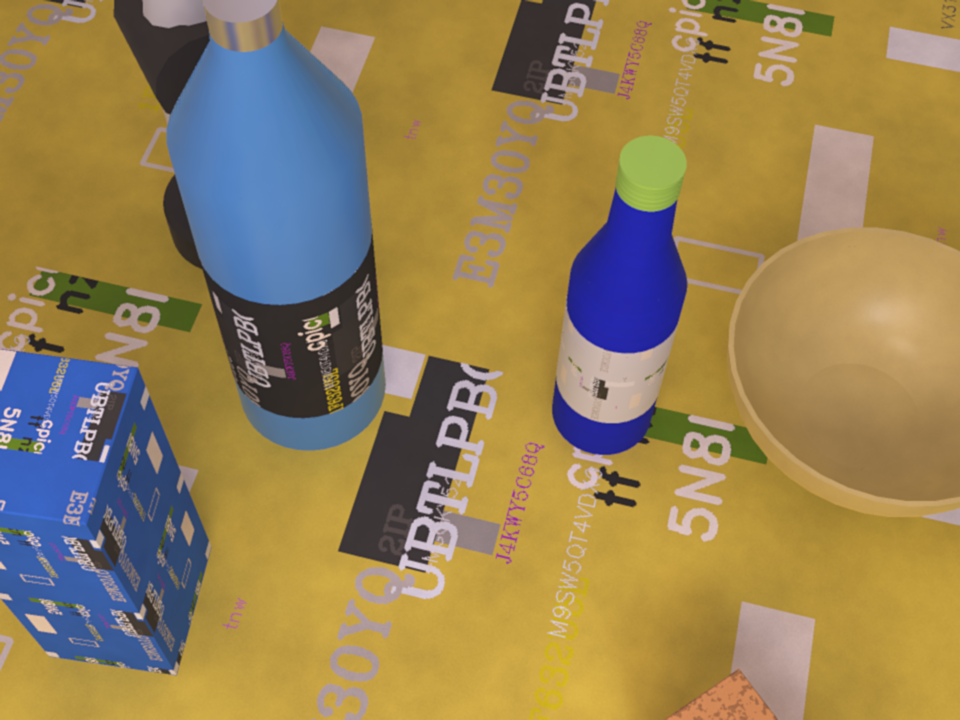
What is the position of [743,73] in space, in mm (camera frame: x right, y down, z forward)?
(188, -205, 915)

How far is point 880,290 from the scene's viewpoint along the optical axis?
0.783m

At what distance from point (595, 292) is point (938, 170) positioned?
1.190 ft

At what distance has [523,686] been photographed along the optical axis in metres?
0.683

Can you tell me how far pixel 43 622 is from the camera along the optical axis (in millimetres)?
635

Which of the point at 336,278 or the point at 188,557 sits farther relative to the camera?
the point at 188,557

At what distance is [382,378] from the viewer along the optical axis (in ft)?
2.475

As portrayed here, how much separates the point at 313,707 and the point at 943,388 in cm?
41.4

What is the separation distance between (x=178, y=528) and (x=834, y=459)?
37.6 cm

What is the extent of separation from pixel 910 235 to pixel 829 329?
0.075 m

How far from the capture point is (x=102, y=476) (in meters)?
0.525

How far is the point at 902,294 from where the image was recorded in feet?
2.560

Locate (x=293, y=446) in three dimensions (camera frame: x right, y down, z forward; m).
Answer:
(-0.109, 0.051, 0.751)

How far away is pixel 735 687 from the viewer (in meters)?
0.616

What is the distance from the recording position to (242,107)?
53.2 centimetres

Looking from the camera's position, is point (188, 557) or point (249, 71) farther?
point (188, 557)

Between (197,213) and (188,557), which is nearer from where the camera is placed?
(197,213)
